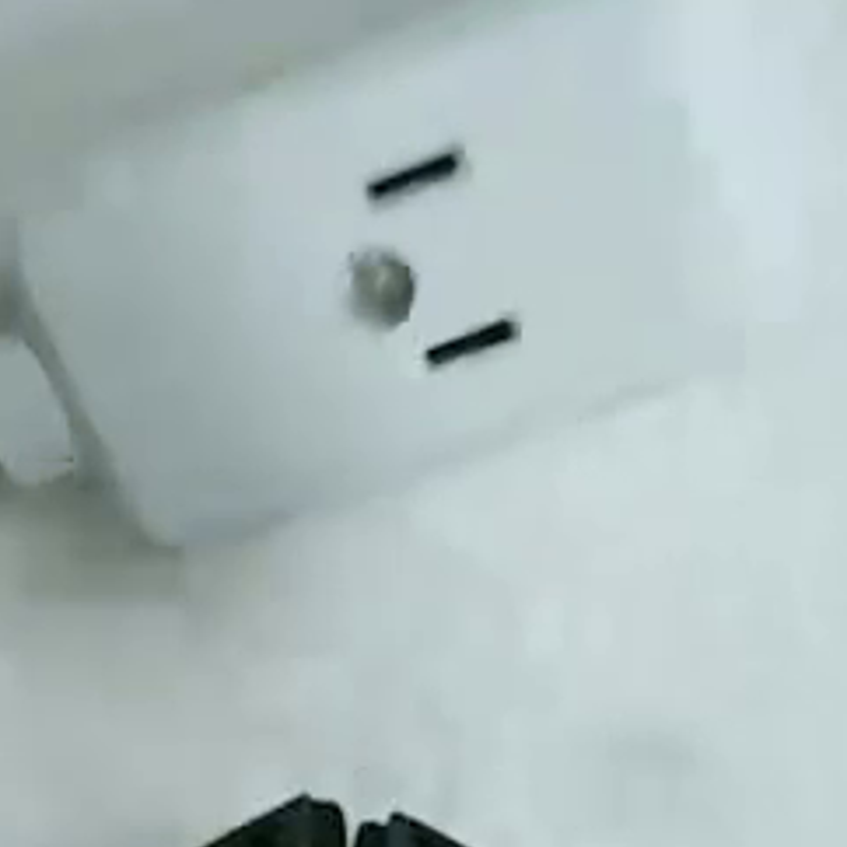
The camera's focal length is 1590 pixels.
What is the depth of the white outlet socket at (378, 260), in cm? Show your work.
Real size: about 5.1 cm
Opposite edges: (55, 375), (695, 148)
Size in the image = sqrt((695 - 55)^2 + (375 - 148)^2) = 679 px
Distance = focal length * real size / size in the image = 1590 * 5.1 / 679 = 11.9 cm
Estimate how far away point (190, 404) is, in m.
0.122
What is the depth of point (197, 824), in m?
0.159
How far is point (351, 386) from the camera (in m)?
0.121
